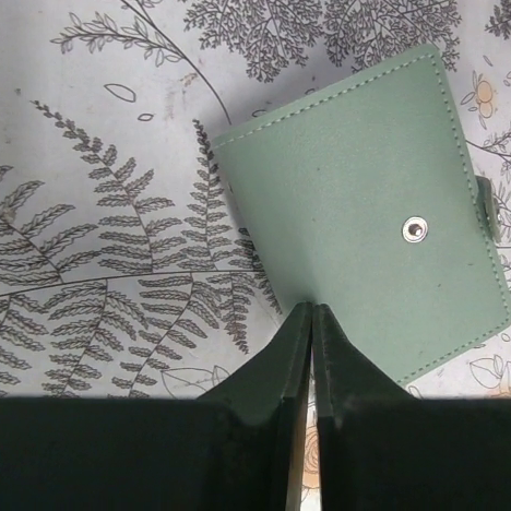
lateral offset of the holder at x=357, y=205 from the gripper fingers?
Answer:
Roughly 1.4 cm right for the holder.
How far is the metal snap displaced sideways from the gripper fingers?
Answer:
About 3.4 cm right.
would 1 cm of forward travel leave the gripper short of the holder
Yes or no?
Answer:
Yes.
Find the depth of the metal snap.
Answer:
Close to 15.8 cm.
